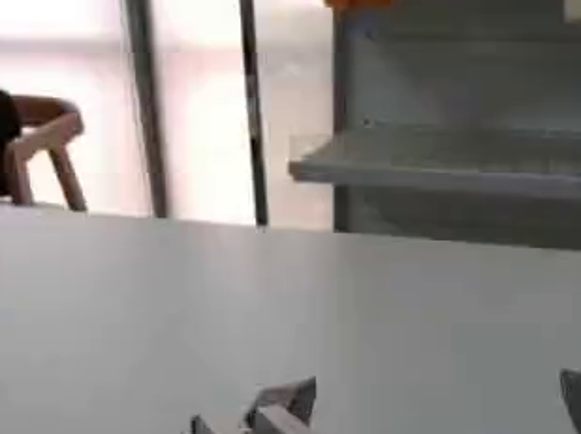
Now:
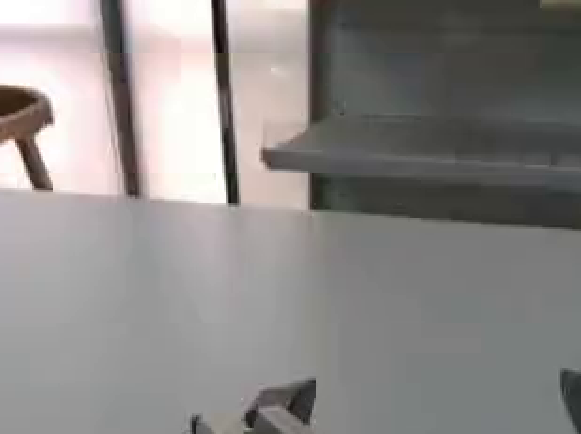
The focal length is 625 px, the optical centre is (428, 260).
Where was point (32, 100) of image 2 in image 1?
[63, 111]
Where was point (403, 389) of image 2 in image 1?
[444, 422]
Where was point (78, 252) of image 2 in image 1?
[124, 278]
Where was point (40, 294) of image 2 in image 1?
[92, 321]
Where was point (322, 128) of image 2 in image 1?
[347, 138]
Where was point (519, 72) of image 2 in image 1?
[542, 81]
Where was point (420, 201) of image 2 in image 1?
[443, 210]
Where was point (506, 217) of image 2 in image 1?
[529, 225]
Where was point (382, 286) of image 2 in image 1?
[418, 313]
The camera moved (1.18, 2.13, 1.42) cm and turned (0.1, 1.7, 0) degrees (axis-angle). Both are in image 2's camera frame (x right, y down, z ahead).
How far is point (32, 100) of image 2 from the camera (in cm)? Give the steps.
In image 1: (63, 111)
Lens distortion: small
Without the rotation = (63, 111) rotated by (-0.1, -1.7, 0) degrees = (38, 109)
Parallax in y = 109 - 100 = 9 px, too small to triangulate
Depth by eye ≈ 169.8 cm
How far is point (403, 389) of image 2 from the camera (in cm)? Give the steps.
In image 1: (444, 422)
Lens distortion: small
Without the rotation = (444, 422) rotated by (-0.1, -1.7, 0) degrees = (425, 423)
Parallax in y = 423 - 389 = 34 px
Pixels from centre = 423 - 260 = 163 px
Depth = (focal length · move down - pixels from centre · move ahead) / parallax = (625 · 2.13 - 163 · 1.42) / 34 = (1331.25 - 231.46) / 34 = 1099.79 / 34 = 32.3 cm
